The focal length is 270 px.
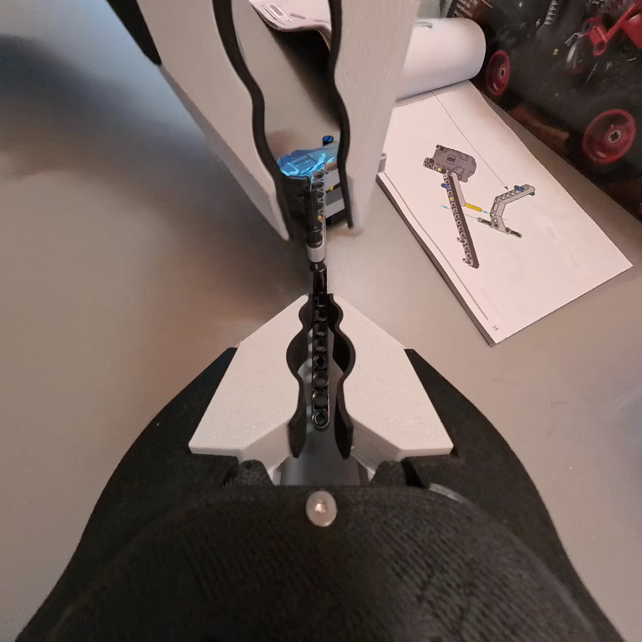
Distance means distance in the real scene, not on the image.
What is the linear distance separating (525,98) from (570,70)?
3.0 cm

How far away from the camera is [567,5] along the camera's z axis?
0.172m

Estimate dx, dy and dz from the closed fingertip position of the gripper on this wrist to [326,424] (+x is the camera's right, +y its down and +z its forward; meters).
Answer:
(0.002, 0.057, -0.042)

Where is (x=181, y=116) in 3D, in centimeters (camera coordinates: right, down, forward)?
(-10.3, -15.2, 20.0)

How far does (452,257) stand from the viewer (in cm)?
17.8

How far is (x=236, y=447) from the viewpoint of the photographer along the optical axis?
0.208ft

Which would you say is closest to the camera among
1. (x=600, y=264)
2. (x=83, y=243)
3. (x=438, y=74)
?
(x=83, y=243)

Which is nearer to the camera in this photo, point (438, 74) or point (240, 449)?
point (240, 449)

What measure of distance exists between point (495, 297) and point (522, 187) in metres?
0.100

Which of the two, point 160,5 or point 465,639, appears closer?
point 465,639

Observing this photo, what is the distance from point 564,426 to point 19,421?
284 millimetres

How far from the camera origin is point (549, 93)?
0.202m

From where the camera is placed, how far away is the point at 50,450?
5.06 inches

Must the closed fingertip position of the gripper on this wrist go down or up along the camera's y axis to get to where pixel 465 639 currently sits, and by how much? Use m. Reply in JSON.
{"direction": "down", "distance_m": 0.058}

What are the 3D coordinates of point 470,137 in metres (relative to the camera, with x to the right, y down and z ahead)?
(0.119, -0.146, 0.214)

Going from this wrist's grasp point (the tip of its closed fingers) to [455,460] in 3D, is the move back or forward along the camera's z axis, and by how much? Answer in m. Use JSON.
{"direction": "back", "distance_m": 0.091}

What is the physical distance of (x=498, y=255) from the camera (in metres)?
0.181

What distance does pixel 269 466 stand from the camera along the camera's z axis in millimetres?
72

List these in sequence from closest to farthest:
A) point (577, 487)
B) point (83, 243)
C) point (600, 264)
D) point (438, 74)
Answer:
point (577, 487) → point (83, 243) → point (600, 264) → point (438, 74)

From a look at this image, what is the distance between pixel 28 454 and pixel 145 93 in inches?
9.76

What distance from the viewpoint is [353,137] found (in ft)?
0.287

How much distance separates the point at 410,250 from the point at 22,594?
253 mm

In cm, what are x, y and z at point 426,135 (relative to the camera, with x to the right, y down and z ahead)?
(8.2, -14.5, 21.0)

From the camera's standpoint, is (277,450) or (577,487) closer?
(277,450)

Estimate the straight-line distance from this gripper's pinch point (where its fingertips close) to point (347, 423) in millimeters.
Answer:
92

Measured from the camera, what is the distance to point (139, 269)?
0.527ft

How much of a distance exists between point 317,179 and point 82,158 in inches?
6.72
